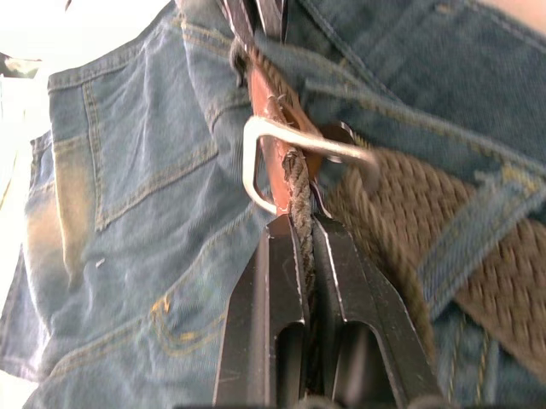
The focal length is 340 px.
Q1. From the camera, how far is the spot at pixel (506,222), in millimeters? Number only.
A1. 89

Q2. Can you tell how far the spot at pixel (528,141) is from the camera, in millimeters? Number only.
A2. 94

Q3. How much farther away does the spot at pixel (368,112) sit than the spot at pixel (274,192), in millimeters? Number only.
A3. 31

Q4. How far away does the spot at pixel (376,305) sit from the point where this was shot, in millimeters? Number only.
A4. 62

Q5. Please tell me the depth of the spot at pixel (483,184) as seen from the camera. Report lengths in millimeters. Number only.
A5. 96

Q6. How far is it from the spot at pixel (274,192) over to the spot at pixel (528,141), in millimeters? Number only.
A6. 74

